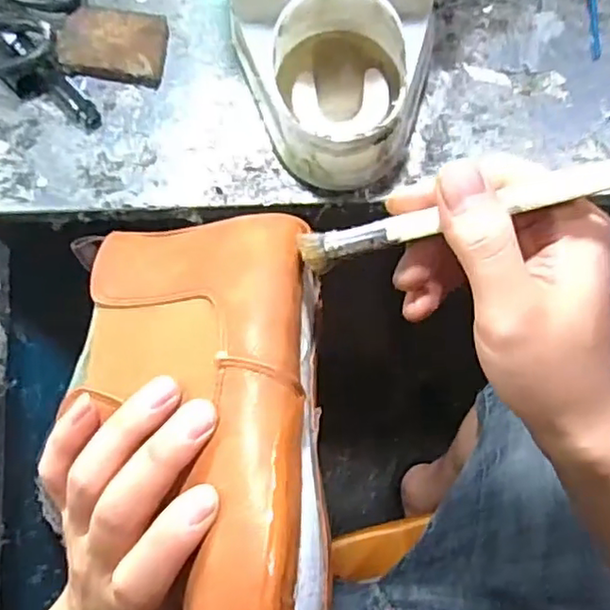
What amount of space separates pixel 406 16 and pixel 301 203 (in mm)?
141

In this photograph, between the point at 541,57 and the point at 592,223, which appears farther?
the point at 541,57

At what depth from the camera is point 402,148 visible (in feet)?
1.476

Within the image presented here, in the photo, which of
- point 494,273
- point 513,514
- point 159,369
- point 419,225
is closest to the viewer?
point 494,273

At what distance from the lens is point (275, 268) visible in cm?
28.9

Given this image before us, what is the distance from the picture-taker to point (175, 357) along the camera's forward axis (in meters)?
0.287

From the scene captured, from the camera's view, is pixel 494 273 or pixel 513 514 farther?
pixel 513 514

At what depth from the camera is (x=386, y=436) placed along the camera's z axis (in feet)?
3.386

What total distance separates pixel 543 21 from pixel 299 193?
23.3 centimetres

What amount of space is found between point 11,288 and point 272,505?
35.4 centimetres

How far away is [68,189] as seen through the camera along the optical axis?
0.459 m

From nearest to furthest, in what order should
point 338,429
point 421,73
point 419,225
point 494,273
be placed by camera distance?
point 494,273 < point 419,225 < point 421,73 < point 338,429

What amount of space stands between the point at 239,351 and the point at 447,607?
370 millimetres

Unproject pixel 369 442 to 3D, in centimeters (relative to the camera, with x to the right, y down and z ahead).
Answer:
(11.5, 24.4, 103.9)

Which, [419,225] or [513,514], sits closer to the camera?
[419,225]

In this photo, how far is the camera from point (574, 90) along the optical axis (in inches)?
18.27

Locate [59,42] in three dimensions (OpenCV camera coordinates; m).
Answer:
(-0.169, -0.180, 0.470)

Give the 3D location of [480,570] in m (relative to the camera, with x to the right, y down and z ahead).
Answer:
(0.162, 0.245, 0.524)

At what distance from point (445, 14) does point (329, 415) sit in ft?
2.370

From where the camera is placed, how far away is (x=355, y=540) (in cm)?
64.8

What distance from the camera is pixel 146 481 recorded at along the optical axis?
24.7 centimetres

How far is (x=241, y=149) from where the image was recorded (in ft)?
1.522

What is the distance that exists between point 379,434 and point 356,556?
0.405 meters
